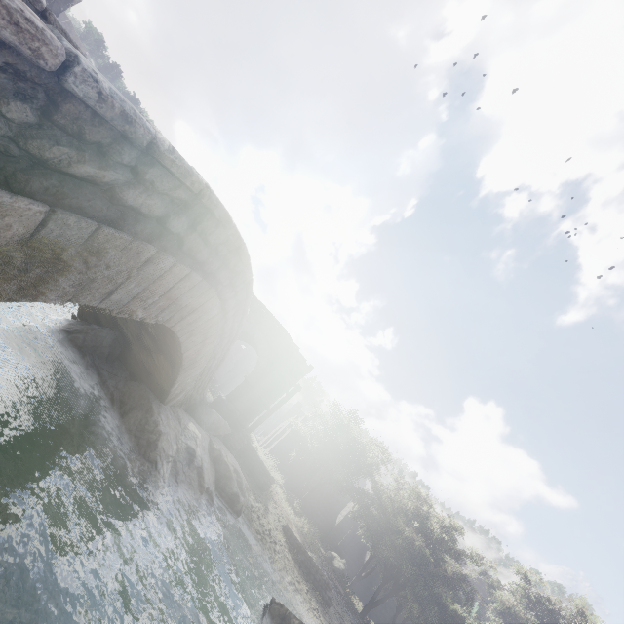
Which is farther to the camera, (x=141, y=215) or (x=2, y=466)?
(x=2, y=466)

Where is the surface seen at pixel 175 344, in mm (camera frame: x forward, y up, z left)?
(6516, -682, 2861)

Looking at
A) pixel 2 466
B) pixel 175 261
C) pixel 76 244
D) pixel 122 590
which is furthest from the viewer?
pixel 122 590

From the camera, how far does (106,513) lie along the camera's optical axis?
21.9 feet

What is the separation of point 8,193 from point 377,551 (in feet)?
84.3

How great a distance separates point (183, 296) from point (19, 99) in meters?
2.97

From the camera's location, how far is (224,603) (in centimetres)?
909

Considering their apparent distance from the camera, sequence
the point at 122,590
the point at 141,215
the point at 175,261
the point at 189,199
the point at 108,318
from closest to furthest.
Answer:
the point at 141,215
the point at 189,199
the point at 175,261
the point at 122,590
the point at 108,318

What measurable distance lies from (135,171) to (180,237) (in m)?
1.05

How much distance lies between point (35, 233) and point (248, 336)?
1844 cm

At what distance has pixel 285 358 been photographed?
1934 centimetres

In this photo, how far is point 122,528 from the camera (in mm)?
6816

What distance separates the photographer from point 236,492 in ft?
38.6

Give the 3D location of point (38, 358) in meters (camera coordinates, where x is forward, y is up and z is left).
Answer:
(7.28, -1.08, 6.38)

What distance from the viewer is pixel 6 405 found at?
256 inches

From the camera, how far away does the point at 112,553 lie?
660 cm

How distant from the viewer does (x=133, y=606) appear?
6070mm

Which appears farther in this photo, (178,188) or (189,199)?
(189,199)

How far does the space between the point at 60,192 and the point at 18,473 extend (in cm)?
626

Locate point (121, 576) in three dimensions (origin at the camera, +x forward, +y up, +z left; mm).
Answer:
(6426, -5452, 3926)

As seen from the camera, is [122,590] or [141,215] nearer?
[141,215]

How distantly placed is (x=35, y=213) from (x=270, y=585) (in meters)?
15.0

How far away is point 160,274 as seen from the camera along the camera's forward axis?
11.8 feet
